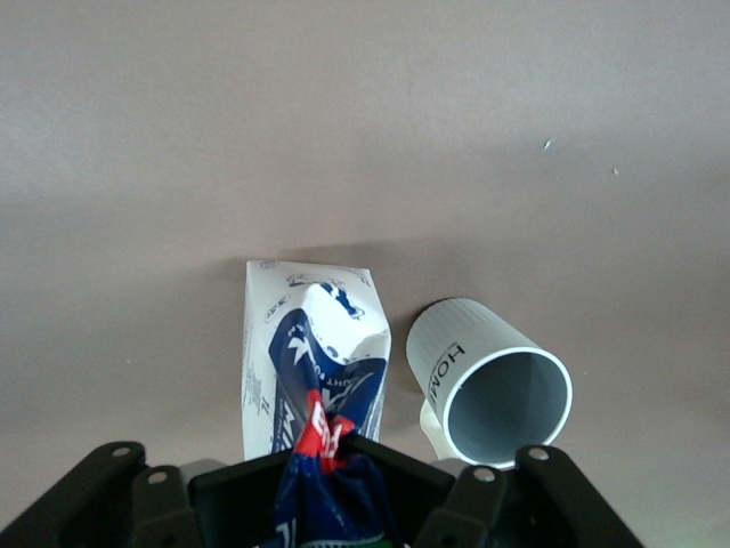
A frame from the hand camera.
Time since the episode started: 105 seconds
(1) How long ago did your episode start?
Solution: 105 seconds
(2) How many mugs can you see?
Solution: One
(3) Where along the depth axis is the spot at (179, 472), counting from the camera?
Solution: 4.2 inches
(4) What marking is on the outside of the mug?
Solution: Dark lettering reading HOM
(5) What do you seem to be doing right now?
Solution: Gripping a packaged item
